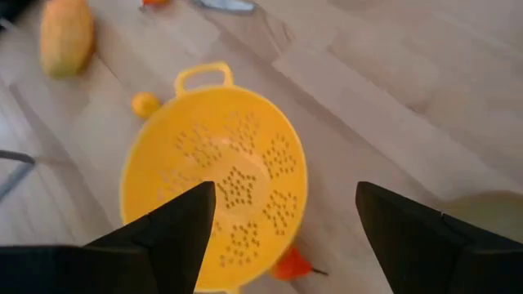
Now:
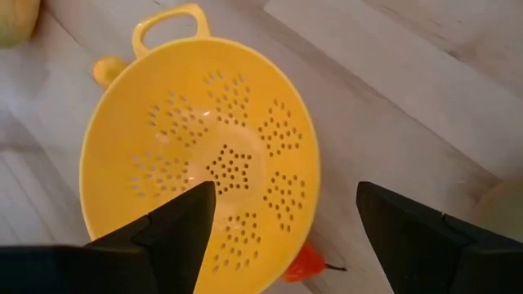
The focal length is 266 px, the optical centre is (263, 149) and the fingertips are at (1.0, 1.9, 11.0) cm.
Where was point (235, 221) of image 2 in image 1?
[239, 229]
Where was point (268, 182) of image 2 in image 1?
[267, 198]
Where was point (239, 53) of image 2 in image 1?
[254, 99]
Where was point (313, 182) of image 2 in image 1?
[302, 196]
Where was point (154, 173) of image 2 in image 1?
[175, 186]
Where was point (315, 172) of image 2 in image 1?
[304, 189]
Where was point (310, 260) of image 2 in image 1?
[298, 263]
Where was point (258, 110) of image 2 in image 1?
[263, 141]
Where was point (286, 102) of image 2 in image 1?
[285, 136]
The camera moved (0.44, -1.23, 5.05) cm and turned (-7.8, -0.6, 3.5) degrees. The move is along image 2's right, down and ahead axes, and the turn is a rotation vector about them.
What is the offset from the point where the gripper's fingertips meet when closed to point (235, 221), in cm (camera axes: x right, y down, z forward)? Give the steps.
Same point in image 1: (239, 229)
Lens distortion: small
Corrected for the turn = (239, 229) rotated by (7.8, 0.6, -3.5) degrees = (246, 192)
Shift in y = 192 - 221 = -29 px
Pixels from centre = 192 - 149 = 43 px
Depth = (focal length * move down - pixels from centre * move ahead) / shift = (266 * (-1.23) - 43 * 5.05) / (-29) = (-327.18 - 217.15) / (-29) = -544.33 / (-29) = 18.8 cm
Right of the camera = (x - centre x) * depth / focal length = (235 - 263) * 18.8 / 266 = -2.0 cm
Down from the camera = (y - centre y) * depth / focal length = (221 - 149) * 18.8 / 266 = 5.1 cm
From the fingertips = (right, down, depth) - fingertips = (-2.0, 5.1, 18.8) - (1.0, 1.9, 11.0) = (-3.0, 3.2, 7.8) cm
Between the fingers? no
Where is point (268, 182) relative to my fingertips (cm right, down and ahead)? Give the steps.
Same point in image 1: (267, 198)
Lens distortion: small
Corrected for the turn = (267, 198) rotated by (7.8, 0.6, -3.5) degrees = (272, 161)
Shift in y = 161 - 182 = -21 px
Pixels from centre = 161 - 149 = 12 px
Depth = (focal length * move down - pixels from centre * move ahead) / shift = (266 * (-1.23) - 12 * 5.05) / (-21) = (-327.18 - 60.6) / (-21) = -387.78 / (-21) = 18.5 cm
Right of the camera = (x - centre x) * depth / focal length = (268 - 263) * 18.5 / 266 = 0.3 cm
Down from the camera = (y - centre y) * depth / focal length = (182 - 149) * 18.5 / 266 = 2.3 cm
From the fingertips = (right, down, depth) - fingertips = (0.3, 2.3, 18.5) - (1.0, 1.9, 11.0) = (-0.7, 0.4, 7.5) cm
Between the fingers? no
